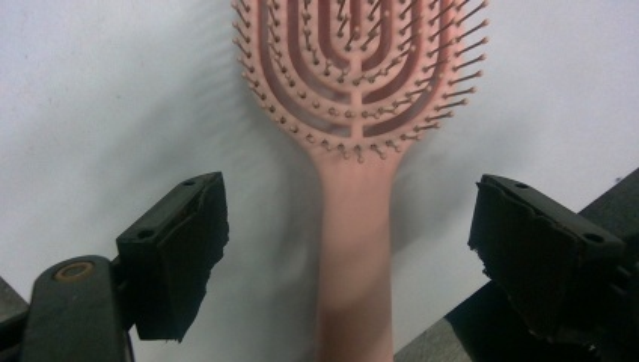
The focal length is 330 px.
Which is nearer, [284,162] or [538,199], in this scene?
[538,199]

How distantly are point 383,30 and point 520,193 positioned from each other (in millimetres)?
61

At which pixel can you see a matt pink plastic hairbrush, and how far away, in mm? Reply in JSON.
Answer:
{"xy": [360, 113], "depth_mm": 102}

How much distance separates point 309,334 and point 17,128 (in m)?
0.13

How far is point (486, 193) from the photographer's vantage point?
0.291ft

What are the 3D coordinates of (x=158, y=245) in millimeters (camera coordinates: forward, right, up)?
(64, -32, -13)

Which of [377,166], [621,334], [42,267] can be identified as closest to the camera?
[621,334]

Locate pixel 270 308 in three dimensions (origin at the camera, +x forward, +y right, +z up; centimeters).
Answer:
(13.0, -2.0, -5.1)

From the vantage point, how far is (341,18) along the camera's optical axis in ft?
0.32

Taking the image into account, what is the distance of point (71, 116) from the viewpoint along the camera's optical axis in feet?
0.39

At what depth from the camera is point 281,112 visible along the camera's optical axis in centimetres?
10.3

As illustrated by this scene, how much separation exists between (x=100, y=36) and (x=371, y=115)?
0.10 m

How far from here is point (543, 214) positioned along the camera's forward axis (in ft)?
0.23

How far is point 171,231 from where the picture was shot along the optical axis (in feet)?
0.23

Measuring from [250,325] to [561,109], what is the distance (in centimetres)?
14.4

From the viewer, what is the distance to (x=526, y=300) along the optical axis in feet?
0.24

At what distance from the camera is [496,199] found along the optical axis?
84 millimetres
